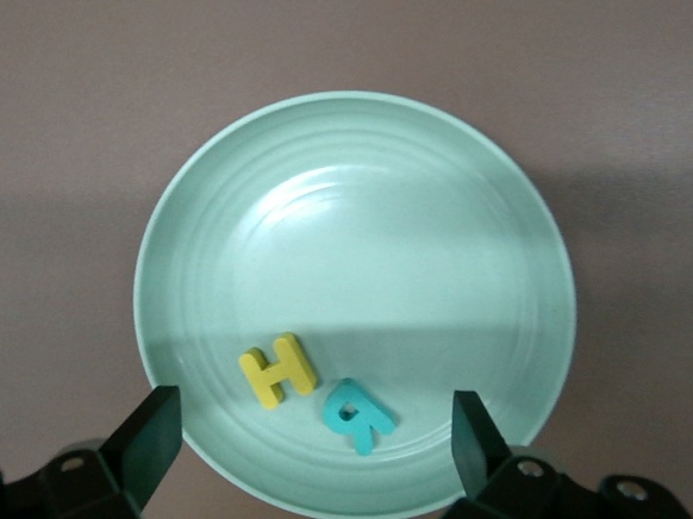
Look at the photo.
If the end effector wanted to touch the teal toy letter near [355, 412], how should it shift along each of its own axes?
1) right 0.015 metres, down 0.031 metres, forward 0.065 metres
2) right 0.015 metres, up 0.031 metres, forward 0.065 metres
1)
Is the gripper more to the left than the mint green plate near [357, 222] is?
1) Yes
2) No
1)
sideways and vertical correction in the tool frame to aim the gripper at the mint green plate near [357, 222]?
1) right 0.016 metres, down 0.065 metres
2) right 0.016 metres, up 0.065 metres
2)
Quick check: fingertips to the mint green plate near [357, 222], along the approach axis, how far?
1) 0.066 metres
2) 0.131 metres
1)
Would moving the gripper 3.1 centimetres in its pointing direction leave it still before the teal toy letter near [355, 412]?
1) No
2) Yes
2)
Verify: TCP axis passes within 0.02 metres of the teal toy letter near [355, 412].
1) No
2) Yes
1)
